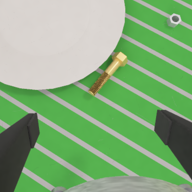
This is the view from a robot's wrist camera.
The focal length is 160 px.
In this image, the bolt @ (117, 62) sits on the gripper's right.
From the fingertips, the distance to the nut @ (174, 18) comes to 22.4 centimeters.
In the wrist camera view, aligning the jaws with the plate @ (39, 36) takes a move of 7.2 centimeters to the left and 5.9 centimeters up.
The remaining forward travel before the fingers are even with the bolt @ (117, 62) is 11.1 centimeters.
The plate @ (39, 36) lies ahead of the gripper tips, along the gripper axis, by 14.2 centimeters.
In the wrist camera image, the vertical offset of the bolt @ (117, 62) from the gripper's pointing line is 2.6 centimeters up.
